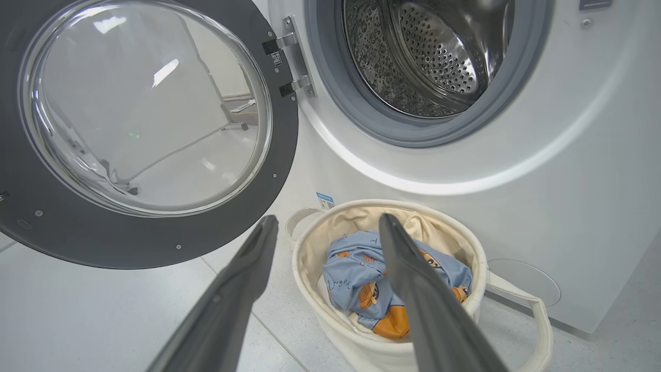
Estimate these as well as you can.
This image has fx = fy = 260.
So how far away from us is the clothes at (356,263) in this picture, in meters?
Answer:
roughly 0.401 meters
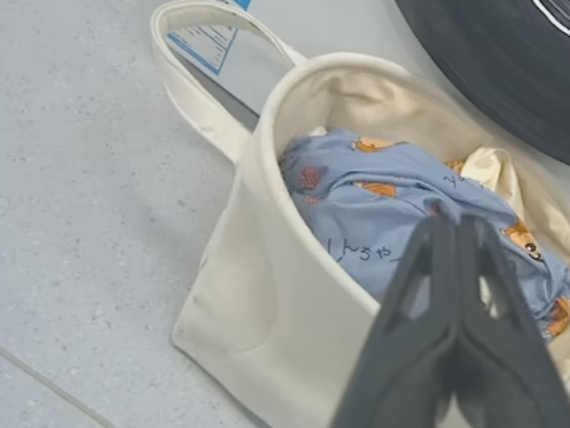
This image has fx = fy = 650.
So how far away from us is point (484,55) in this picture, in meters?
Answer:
roughly 0.495 meters
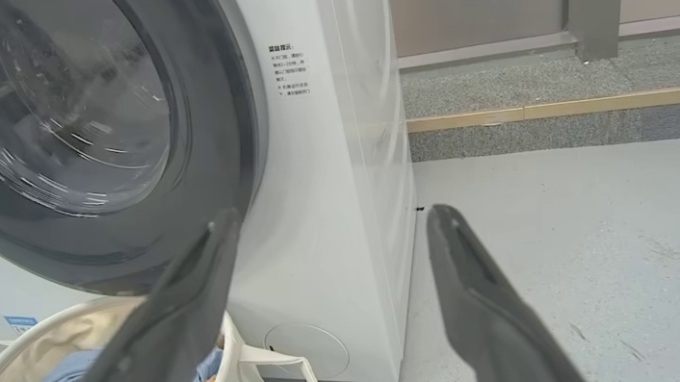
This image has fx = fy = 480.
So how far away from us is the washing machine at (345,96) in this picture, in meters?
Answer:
roughly 0.454 meters
